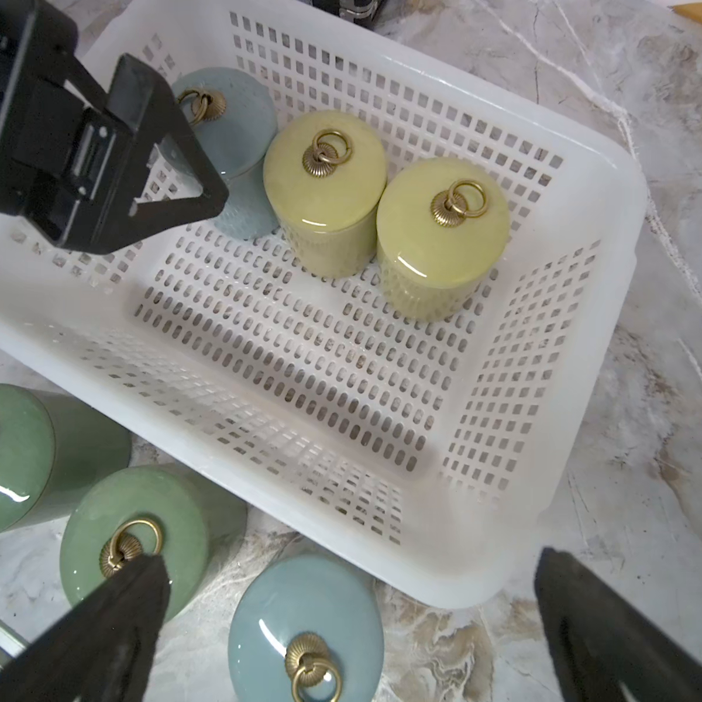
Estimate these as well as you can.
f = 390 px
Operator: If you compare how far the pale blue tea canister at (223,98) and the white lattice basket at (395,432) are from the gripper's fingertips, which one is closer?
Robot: the white lattice basket
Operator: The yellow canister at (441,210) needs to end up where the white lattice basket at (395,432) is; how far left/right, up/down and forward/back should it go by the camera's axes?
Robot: 2.0 cm left, then 13.6 cm down, then 7.4 cm forward
